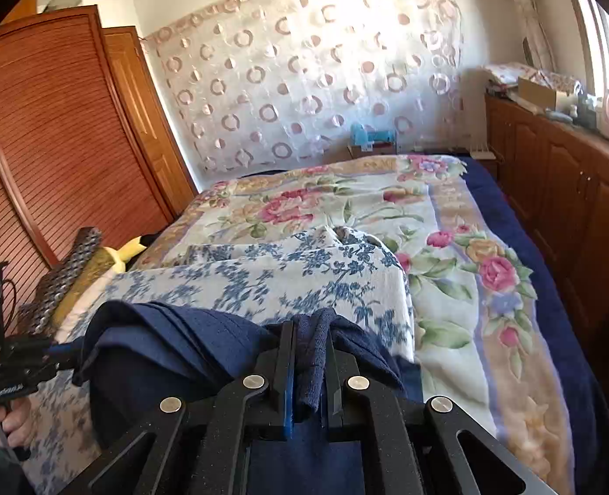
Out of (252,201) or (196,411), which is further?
(252,201)

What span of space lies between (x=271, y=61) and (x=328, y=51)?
1.294ft

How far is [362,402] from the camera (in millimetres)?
69

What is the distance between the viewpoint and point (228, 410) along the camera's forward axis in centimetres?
6.2

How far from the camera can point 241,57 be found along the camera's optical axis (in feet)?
4.997

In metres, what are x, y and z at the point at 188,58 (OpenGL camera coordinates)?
(-0.881, 1.445, -1.551)

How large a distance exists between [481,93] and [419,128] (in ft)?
1.779

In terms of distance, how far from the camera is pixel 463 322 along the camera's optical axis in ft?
1.374

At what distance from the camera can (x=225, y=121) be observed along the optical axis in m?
1.851

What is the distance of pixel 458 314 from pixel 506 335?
4.21 inches

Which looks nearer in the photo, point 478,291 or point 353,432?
point 353,432

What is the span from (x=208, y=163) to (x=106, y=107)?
1214mm

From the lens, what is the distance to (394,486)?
0.119 ft

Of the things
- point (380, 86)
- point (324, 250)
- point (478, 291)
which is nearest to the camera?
point (324, 250)

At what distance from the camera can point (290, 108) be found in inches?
67.60

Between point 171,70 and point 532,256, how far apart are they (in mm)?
2429

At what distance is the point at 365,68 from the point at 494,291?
159.5 centimetres

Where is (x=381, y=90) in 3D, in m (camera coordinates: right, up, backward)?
(0.497, 1.035, -1.509)

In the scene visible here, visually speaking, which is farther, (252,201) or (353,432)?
(252,201)

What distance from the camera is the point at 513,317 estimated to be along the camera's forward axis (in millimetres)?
389

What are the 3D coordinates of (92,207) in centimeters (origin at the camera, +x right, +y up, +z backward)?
(-89.2, 18.3, -87.7)

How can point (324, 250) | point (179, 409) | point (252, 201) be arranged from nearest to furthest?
1. point (179, 409)
2. point (324, 250)
3. point (252, 201)

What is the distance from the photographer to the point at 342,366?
88mm
